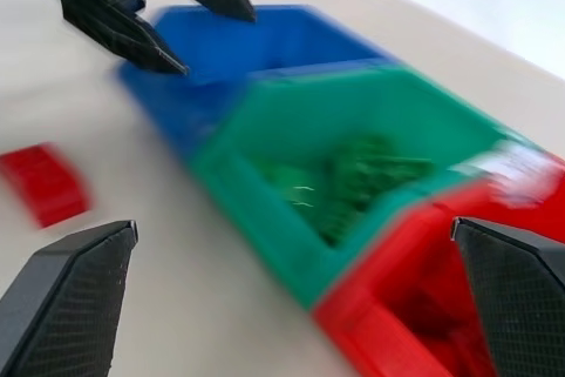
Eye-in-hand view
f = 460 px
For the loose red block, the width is 0.03 metres.
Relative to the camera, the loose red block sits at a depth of 0.26 metres.
